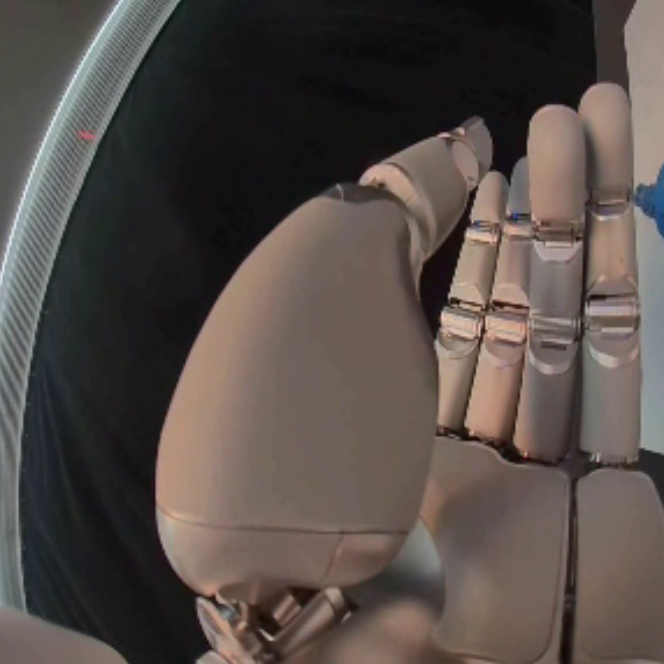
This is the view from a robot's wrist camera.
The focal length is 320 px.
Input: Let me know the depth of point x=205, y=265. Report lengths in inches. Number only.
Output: 31.8
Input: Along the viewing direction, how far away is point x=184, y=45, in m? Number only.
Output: 0.922
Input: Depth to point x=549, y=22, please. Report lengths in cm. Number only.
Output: 55.5
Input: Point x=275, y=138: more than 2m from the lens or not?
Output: No
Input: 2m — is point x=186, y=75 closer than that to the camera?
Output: Yes
